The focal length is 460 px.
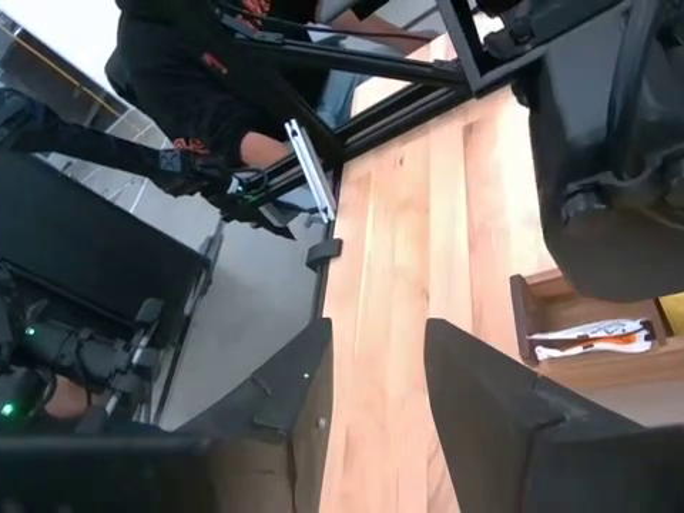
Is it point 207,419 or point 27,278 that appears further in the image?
point 27,278

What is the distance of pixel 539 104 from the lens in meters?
0.154

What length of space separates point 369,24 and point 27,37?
4259 millimetres

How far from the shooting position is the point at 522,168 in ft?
1.590

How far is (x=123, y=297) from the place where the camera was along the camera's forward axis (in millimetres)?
2259

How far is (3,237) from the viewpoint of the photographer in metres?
1.921

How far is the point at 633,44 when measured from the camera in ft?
0.403

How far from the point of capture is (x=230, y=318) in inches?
89.04

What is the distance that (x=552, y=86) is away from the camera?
0.141 meters

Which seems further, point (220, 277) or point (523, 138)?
point (220, 277)

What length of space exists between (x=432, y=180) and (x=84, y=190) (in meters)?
2.161

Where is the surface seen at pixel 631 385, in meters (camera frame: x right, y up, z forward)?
(0.203, -0.090, 0.321)

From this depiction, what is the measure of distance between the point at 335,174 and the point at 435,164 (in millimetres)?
189

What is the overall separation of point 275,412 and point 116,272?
245.7 centimetres

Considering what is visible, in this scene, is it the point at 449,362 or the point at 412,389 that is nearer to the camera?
the point at 449,362

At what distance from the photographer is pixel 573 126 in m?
0.125

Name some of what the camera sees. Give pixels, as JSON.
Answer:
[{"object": "person", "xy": [178, 83]}]

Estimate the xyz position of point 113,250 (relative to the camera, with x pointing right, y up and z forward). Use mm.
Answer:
(-1130, 31, 2269)
